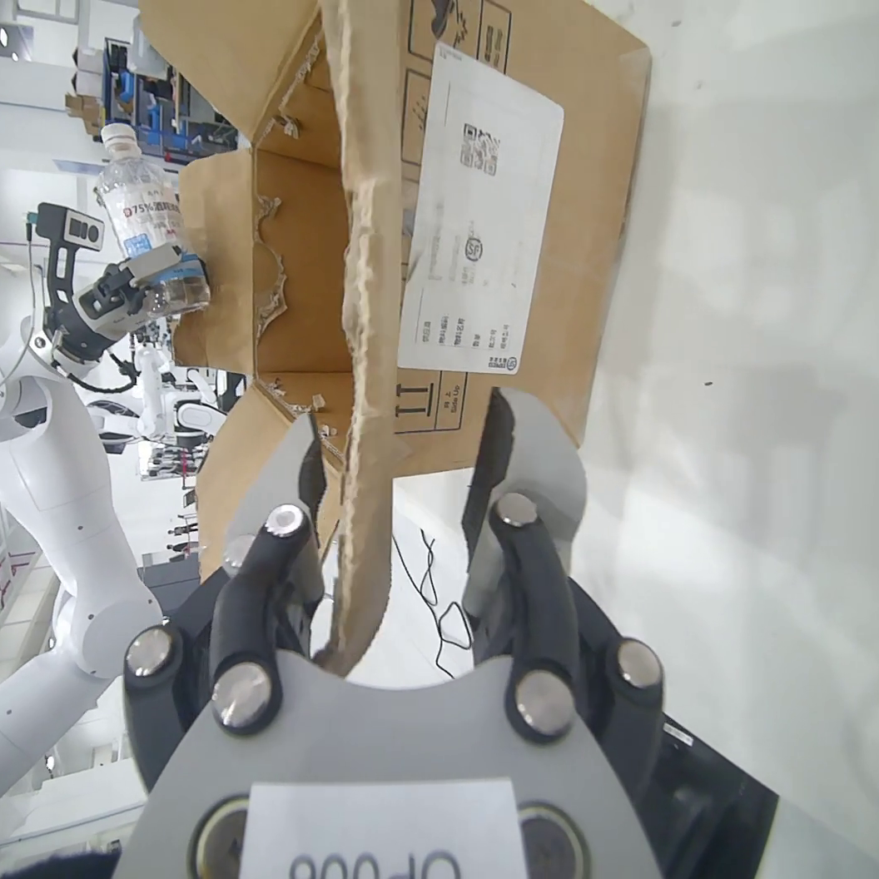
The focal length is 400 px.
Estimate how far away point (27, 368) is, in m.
0.382
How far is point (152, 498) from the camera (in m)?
6.586
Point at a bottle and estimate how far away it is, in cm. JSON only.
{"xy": [138, 200], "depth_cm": 36.3}
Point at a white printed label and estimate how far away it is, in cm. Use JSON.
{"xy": [489, 154], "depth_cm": 16.7}
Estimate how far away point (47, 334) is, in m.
0.381
